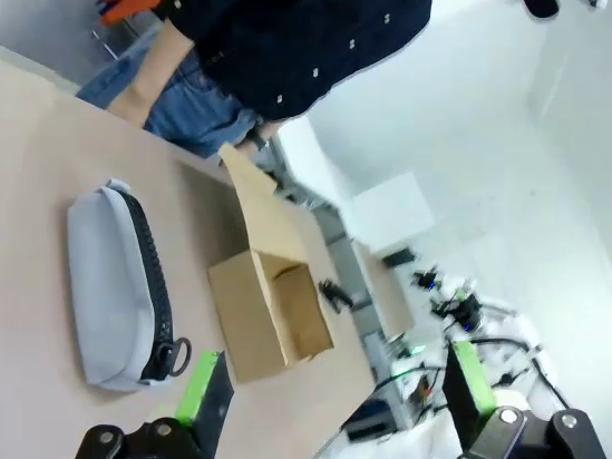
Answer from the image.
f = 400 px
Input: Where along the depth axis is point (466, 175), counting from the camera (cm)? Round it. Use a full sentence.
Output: Seen from the camera, point (466, 175) lies at a depth of 329 cm.
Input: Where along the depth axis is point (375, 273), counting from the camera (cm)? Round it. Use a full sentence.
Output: Seen from the camera, point (375, 273) lies at a depth of 228 cm.
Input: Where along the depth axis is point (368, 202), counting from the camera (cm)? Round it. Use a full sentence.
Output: Seen from the camera, point (368, 202) lies at a depth of 242 cm.
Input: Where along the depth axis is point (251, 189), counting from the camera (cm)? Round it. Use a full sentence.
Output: Seen from the camera, point (251, 189) lies at a depth of 69 cm.
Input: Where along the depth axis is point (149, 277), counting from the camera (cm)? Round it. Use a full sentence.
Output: Seen from the camera, point (149, 277) lies at a depth of 36 cm.
